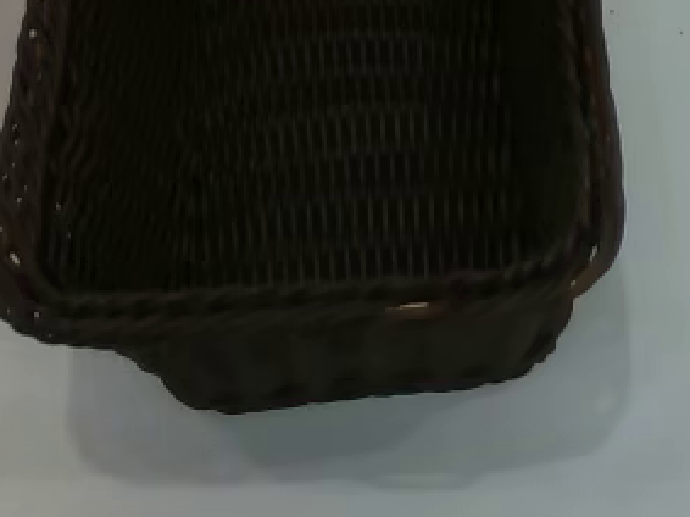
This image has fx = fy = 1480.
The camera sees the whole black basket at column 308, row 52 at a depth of 632 mm.
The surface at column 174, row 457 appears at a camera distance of 533 mm.
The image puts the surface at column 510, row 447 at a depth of 525 mm.
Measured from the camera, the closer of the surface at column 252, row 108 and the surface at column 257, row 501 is the surface at column 257, row 501.
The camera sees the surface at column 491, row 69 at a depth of 620 mm.
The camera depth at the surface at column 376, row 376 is 522 mm.
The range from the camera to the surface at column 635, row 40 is 631 mm.
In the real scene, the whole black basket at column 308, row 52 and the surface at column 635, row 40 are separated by 141 mm, point to point.
